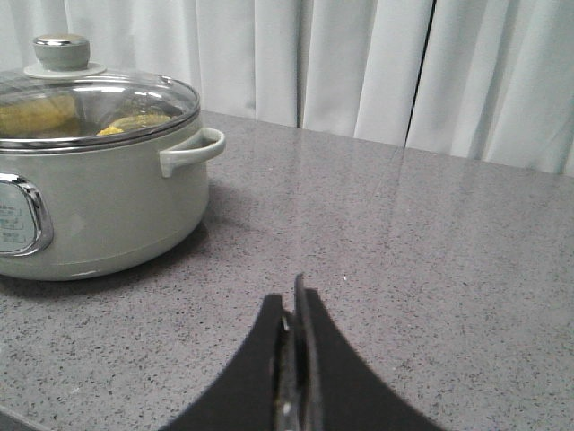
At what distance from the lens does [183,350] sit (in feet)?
1.129

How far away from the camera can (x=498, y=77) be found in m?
0.682

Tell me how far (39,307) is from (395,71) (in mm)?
600

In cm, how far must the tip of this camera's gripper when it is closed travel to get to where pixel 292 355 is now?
1.9

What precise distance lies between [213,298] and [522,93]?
55.7 centimetres

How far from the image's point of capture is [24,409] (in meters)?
0.293

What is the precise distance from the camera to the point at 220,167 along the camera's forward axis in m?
0.652

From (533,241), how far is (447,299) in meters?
0.176

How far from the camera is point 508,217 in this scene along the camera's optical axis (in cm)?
56.6

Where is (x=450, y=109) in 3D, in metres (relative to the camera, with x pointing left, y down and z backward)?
(-0.271, -0.155, -0.724)

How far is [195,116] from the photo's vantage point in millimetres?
421

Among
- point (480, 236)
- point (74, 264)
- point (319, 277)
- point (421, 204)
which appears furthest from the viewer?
point (421, 204)

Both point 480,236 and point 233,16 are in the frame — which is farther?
point 233,16

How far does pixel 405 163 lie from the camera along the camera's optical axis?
2.315 ft

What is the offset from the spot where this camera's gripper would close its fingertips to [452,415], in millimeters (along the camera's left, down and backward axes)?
(-113, 113, -192)

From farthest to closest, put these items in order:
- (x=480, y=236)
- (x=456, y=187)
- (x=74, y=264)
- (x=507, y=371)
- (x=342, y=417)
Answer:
1. (x=456, y=187)
2. (x=480, y=236)
3. (x=74, y=264)
4. (x=507, y=371)
5. (x=342, y=417)

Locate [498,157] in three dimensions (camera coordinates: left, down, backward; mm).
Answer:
(-347, -77, -723)

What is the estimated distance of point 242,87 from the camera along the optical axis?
0.838m

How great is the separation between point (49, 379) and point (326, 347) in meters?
0.304

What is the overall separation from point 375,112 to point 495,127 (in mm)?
192

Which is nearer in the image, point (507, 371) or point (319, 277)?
point (507, 371)

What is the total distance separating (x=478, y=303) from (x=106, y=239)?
0.339 metres

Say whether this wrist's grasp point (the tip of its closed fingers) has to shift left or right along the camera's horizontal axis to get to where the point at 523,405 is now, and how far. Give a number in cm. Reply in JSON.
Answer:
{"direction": "right", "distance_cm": 16.8}

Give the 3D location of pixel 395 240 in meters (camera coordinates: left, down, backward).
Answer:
(-0.126, 0.040, -0.502)

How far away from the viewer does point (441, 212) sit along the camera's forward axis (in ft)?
1.870

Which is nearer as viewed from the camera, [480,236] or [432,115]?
[480,236]

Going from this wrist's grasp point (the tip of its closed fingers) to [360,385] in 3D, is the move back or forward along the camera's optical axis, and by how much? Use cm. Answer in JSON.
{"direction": "back", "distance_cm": 4.4}
